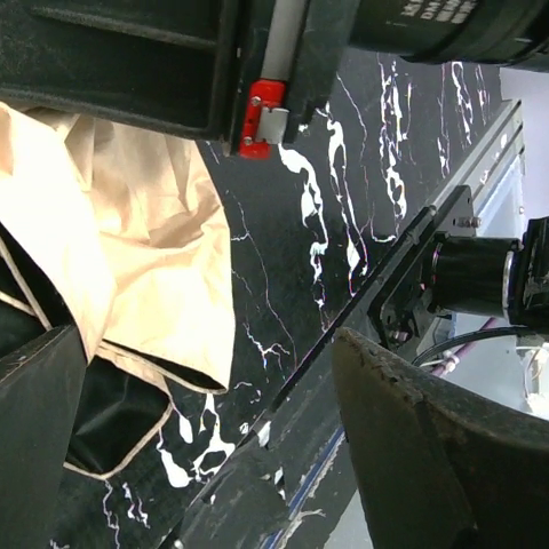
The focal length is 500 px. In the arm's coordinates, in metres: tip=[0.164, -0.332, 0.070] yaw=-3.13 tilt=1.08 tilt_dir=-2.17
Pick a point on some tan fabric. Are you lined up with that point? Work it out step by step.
Tan fabric: at (95, 188)
Going straight down, the gripper lands at: (146, 327)
Offset right in the image ~ -0.011 m
Offset up in the image ~ 0.047 m
Image right, in the arm's axes = (cos(yaw), sin(yaw)) = (cos(-3.13), sin(-3.13)) = (-1.000, -0.012)
Image up, in the arm's axes = (-sin(yaw), cos(yaw)) = (0.012, -1.000)
Move = offset right * image right + offset up * image up = -0.011 * (-1.000, -0.012) + 0.047 * (0.012, -1.000) = (0.012, -0.047) m
Target = tip + move = (0.164, -0.332) + (0.012, -0.047) = (0.176, -0.379) m
Length of the move = sqrt(0.012**2 + (-0.047)**2) = 0.049 m
Lined up (within 0.02 m)? 0.049 >= 0.02, so no
